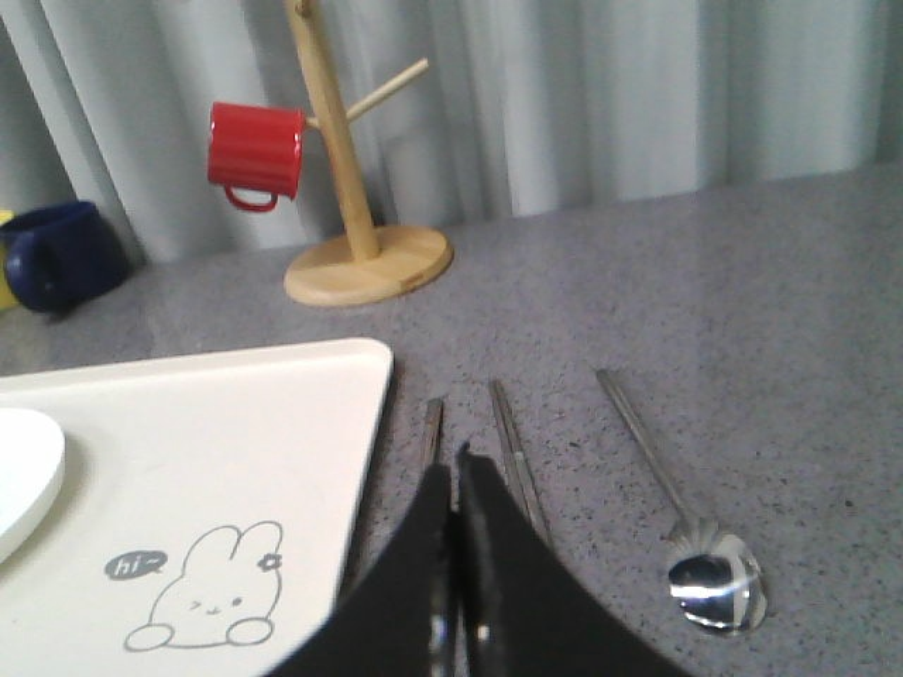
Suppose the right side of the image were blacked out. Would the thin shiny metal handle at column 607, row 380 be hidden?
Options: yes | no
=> yes
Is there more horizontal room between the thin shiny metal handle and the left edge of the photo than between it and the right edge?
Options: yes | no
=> yes
